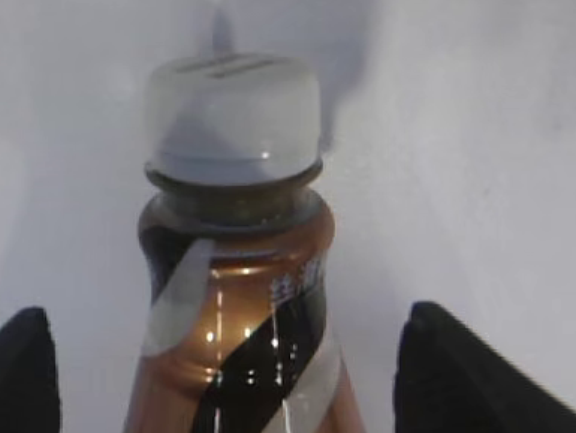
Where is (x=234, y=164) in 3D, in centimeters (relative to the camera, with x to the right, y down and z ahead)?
(-0.9, -0.9, 12.2)

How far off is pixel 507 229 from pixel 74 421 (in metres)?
0.120

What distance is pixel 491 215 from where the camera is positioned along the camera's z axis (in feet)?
0.571

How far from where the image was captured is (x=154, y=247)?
132mm

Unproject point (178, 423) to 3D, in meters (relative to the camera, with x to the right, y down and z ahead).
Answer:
(-0.020, 0.038, 0.138)

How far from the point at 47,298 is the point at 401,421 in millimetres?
95

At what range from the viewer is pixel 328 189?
16.8 centimetres

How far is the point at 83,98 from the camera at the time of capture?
6.02 inches

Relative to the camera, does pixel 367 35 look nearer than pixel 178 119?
No

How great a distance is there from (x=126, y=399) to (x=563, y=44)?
134 mm

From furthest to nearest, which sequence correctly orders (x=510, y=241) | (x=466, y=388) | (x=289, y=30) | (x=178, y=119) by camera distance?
(x=510, y=241)
(x=289, y=30)
(x=178, y=119)
(x=466, y=388)

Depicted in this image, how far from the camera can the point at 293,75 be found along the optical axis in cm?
12.9

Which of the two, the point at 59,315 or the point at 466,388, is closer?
the point at 466,388

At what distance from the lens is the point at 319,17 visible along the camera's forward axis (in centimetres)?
14.9

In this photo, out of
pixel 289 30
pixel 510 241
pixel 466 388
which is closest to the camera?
pixel 466 388

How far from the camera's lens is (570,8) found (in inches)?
6.01

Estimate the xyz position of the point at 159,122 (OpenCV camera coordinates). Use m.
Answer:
(-0.022, -0.016, 0.124)

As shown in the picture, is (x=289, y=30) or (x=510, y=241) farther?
(x=510, y=241)

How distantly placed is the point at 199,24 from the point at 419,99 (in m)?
0.050

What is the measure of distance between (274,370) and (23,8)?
87mm

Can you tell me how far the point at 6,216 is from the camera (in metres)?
0.164

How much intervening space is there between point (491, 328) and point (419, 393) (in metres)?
0.085

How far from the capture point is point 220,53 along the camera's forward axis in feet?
0.496
